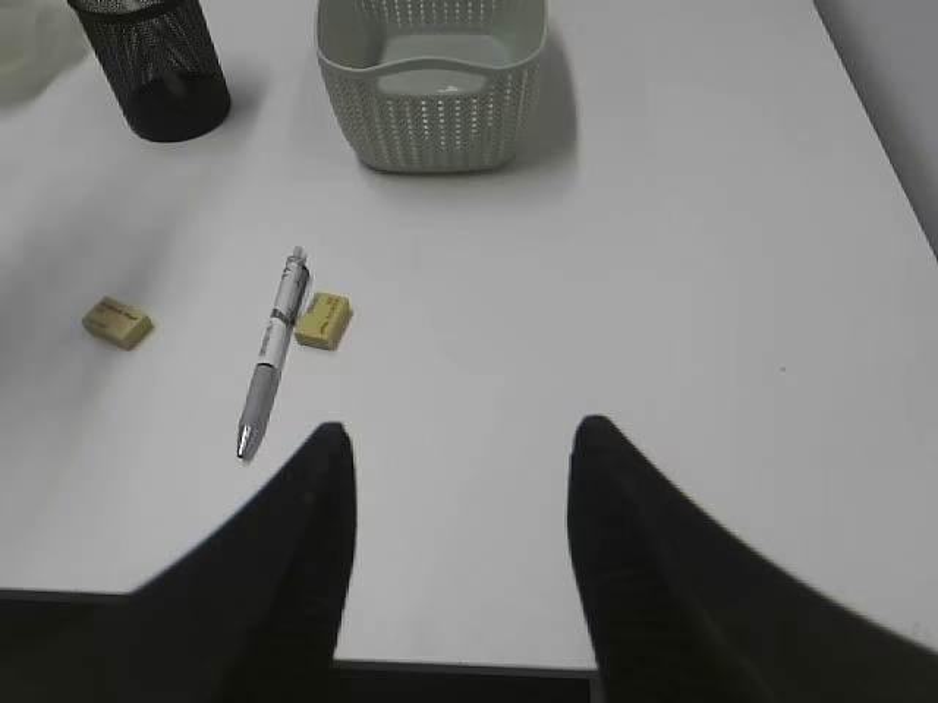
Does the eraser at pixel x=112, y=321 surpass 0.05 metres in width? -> no
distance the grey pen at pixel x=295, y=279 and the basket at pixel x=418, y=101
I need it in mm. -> 130 millimetres
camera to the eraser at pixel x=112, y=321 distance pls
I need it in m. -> 0.409 metres
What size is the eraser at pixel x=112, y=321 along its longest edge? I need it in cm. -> 3.4 centimetres
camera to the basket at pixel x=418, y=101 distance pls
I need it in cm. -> 43.6 centimetres
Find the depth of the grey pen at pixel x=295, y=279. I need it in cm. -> 42.9 centimetres
